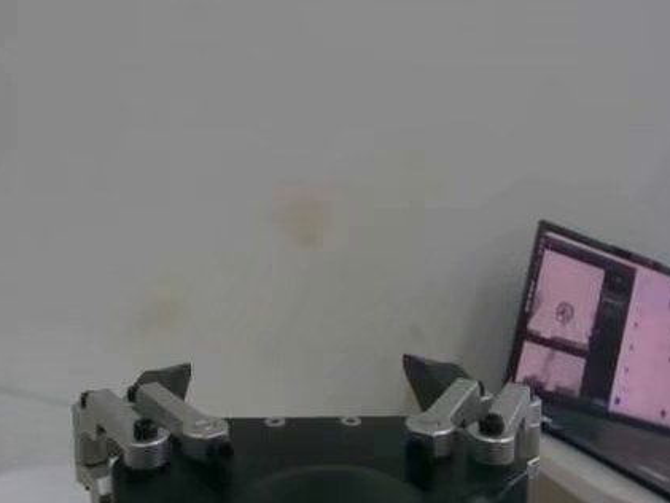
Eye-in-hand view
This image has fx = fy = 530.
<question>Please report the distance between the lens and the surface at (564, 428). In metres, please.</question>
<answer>That's 0.644 m.</answer>
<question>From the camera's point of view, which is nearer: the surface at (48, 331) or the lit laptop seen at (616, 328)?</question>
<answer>The surface at (48, 331) is closer.</answer>
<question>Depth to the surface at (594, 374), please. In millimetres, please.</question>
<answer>Close to 801 mm.</answer>
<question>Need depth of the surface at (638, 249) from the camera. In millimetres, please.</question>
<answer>The surface at (638, 249) sits about 922 mm away.</answer>
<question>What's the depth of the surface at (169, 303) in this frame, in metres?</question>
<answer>It's roughly 0.672 m from the lens.</answer>
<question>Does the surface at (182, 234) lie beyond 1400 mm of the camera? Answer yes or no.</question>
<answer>no</answer>
